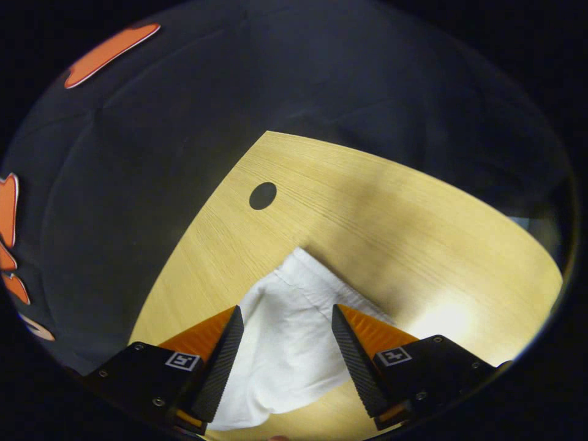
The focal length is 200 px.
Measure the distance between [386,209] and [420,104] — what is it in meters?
0.444

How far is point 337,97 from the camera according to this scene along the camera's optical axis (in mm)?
373

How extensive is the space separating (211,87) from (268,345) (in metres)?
0.427

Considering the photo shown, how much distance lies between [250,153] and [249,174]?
0.241 ft

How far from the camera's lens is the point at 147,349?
5.5cm

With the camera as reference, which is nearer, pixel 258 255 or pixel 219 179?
pixel 258 255

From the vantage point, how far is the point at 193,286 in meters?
0.297

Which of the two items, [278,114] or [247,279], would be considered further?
[278,114]

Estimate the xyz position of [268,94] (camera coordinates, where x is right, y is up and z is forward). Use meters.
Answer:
(-0.046, 0.289, 0.317)

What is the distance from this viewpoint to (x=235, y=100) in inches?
11.02

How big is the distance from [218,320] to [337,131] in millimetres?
500

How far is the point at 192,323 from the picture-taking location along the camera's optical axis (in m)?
0.260

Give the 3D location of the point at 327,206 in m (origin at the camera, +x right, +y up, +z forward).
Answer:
(0.044, 0.020, 0.250)

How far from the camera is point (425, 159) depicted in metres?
0.484

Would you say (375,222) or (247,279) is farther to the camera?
(247,279)

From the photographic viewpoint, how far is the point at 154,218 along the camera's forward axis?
297 millimetres

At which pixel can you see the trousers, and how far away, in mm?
(285, 343), 179 mm

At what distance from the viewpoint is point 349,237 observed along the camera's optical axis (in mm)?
218
